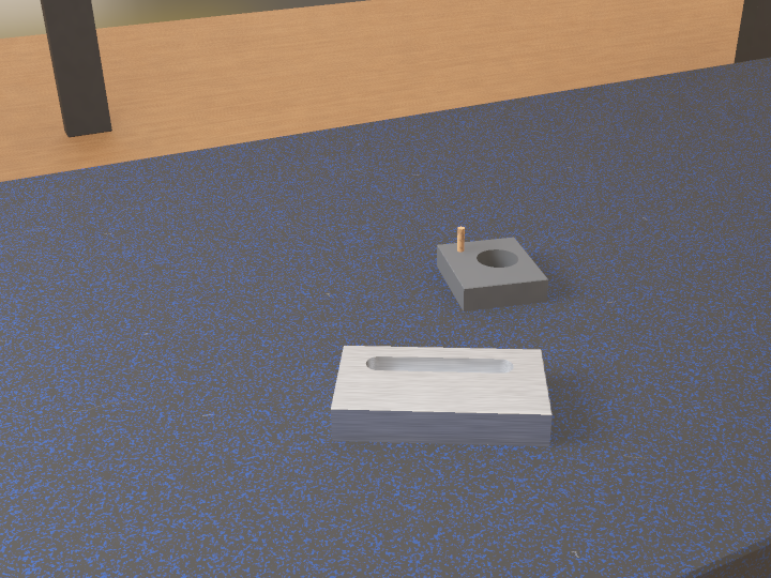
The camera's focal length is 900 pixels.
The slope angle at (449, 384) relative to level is 0°.
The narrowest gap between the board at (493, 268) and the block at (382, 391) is 79 mm.
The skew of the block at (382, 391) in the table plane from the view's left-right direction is 4°.
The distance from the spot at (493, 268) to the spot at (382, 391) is 168 mm.
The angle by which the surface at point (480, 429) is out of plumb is 0°.
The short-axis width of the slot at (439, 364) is 14 mm.
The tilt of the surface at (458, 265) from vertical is 89°.
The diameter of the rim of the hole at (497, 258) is 29 mm.
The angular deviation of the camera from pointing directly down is 62°.
